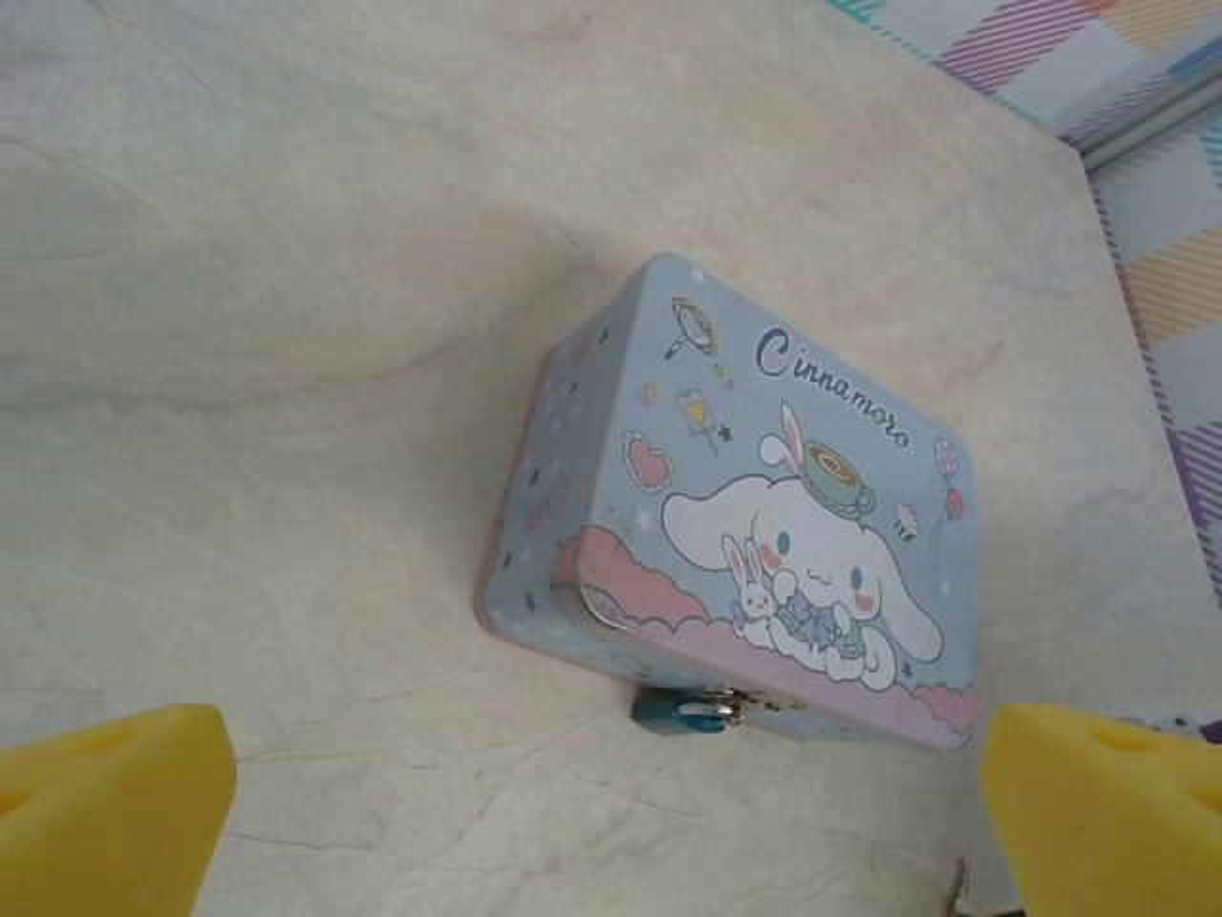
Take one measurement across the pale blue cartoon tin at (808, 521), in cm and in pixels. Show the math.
Physical span ≈ 18.4 cm
Opposite edges: (528, 426), (974, 577)
Span in pixels = √((974 - 528)² + (577 - 426)²) = 471 px
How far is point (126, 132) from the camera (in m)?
0.242
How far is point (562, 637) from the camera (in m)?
0.234
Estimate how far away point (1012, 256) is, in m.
0.573
